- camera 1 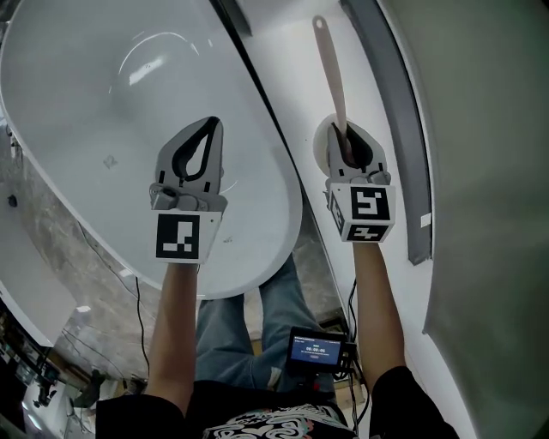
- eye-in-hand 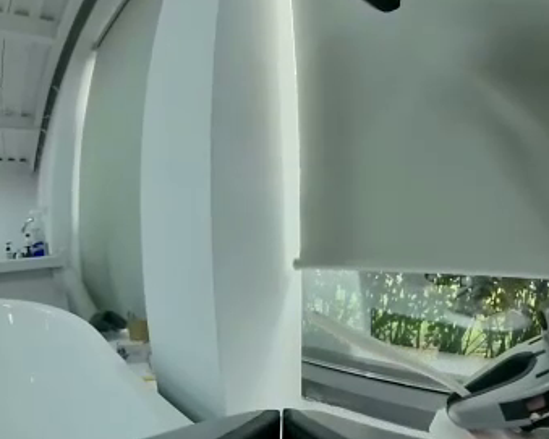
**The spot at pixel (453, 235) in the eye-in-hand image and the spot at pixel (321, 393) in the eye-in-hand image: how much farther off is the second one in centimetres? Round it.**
18 cm

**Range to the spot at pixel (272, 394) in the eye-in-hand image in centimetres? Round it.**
34 cm

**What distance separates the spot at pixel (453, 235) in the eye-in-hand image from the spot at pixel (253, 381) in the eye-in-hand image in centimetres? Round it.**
35 cm

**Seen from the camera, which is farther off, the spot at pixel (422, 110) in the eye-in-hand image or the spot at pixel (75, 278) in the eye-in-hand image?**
The spot at pixel (75, 278) in the eye-in-hand image

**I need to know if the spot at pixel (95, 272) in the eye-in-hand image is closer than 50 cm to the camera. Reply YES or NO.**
NO

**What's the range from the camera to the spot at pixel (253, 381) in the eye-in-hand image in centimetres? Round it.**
31 cm

